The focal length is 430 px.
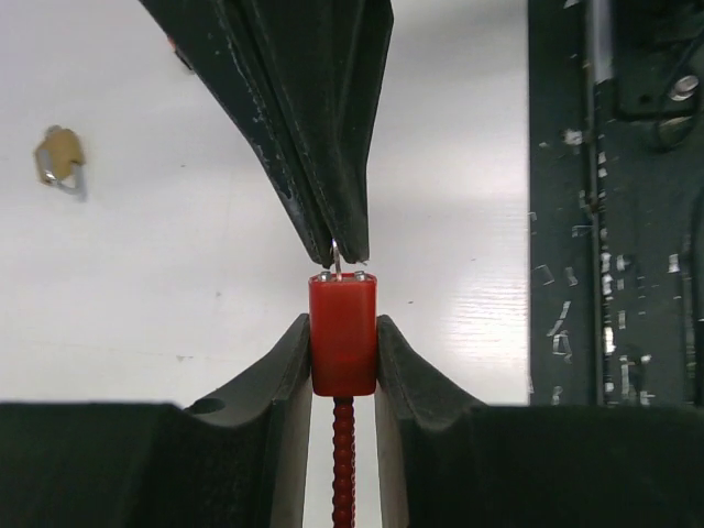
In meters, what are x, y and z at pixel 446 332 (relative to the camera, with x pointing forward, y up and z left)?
(0.291, -0.043, -0.062)

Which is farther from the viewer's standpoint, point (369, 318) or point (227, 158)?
point (227, 158)

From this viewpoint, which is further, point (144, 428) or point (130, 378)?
point (130, 378)

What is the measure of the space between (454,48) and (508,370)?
9.64 inches

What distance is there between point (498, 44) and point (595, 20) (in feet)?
0.223

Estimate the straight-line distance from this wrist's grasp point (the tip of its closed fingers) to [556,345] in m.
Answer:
0.194

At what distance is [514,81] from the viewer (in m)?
0.312

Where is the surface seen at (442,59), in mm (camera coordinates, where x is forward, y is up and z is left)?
(332, 164, -69)

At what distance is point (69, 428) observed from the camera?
3.3cm

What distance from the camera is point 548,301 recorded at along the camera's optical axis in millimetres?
289

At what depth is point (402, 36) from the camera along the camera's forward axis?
13.69 inches

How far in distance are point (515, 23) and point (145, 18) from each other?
0.375 m

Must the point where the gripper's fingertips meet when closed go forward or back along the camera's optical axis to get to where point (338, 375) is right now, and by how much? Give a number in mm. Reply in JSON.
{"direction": "back", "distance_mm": 38}

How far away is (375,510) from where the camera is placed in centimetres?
28.1

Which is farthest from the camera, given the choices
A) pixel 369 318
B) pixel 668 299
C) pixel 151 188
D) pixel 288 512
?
pixel 151 188

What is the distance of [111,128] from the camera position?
1.410 ft

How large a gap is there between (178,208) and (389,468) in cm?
34.9

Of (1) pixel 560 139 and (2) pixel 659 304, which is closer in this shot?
(2) pixel 659 304

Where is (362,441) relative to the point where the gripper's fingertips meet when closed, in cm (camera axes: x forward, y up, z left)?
(14.4, -10.0, -0.9)

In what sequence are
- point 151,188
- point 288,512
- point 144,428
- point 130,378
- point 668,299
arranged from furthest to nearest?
point 151,188 → point 130,378 → point 668,299 → point 288,512 → point 144,428

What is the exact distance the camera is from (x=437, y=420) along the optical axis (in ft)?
0.213

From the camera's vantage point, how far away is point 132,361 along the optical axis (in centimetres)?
36.4

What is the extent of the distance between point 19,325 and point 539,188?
488mm

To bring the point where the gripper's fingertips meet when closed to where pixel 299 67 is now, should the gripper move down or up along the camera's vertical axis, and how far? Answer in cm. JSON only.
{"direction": "up", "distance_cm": 6.0}

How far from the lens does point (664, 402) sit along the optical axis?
0.245m

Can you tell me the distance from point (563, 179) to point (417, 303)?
0.137m

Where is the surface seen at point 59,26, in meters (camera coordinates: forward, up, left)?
(0.489, 0.281, 0.340)
